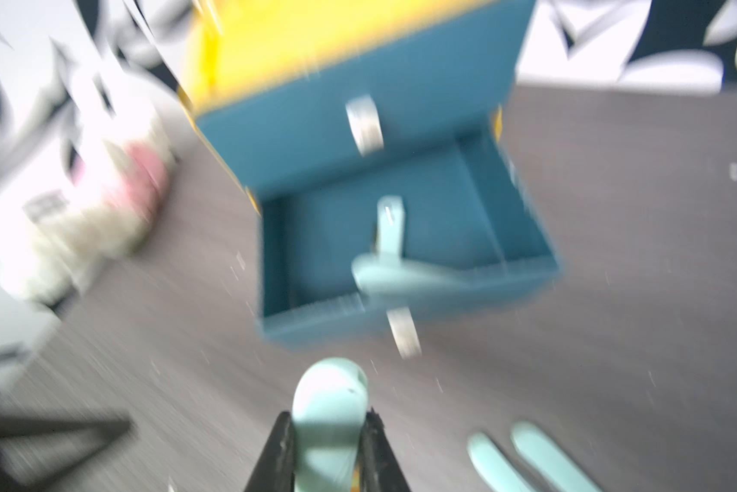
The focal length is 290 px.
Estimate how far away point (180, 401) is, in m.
0.342
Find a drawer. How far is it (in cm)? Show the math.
Position in the image: (436, 80)
Opposite edges: (226, 163), (519, 51)
Apparent size = √((519 - 226)² + (163 - 51)²) = 314 px
Actual size ≈ 17.6 cm
Distance = focal length × actual size / apparent size = 290 × 17.6 / 314 = 16.3 cm
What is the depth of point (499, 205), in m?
0.218
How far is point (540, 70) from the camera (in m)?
0.407
